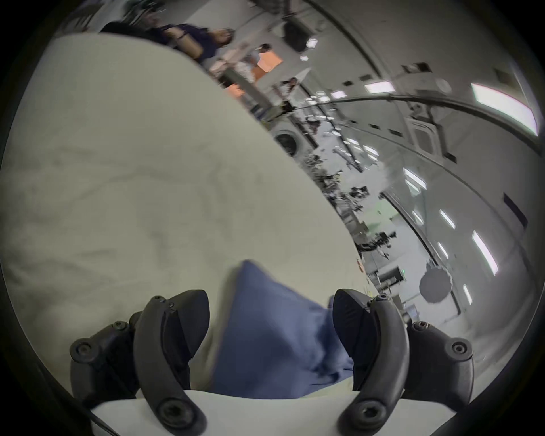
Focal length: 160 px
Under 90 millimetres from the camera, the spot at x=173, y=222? no
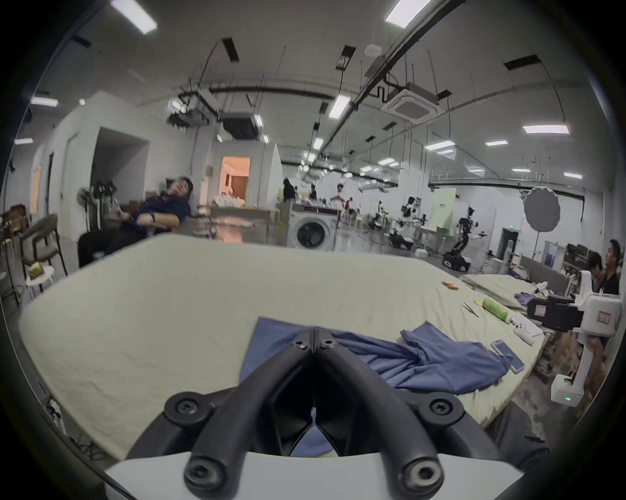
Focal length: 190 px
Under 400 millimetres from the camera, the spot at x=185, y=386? yes
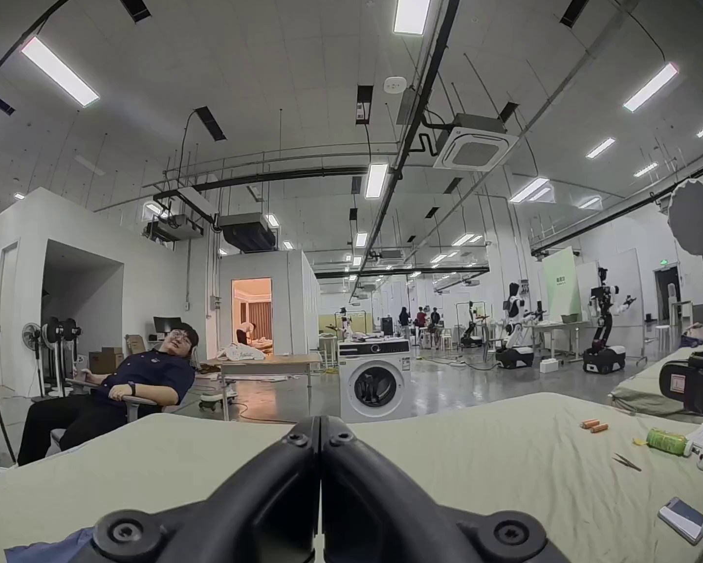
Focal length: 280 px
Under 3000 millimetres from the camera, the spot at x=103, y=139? no
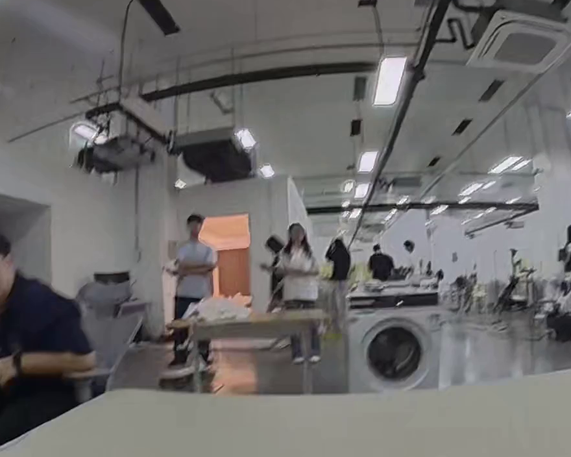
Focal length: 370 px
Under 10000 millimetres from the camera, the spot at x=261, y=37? yes
